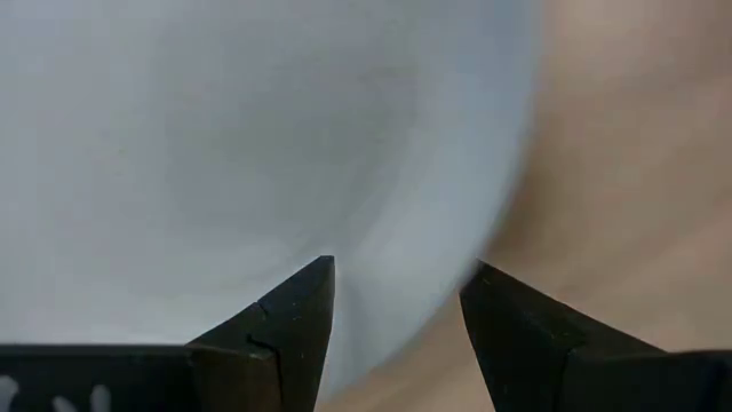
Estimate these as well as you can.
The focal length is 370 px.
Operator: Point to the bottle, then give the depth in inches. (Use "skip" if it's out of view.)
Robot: skip
Operator: Where in the image can you see the pale plate? (Use "skip" if it's out of view.)
Robot: (x=229, y=149)
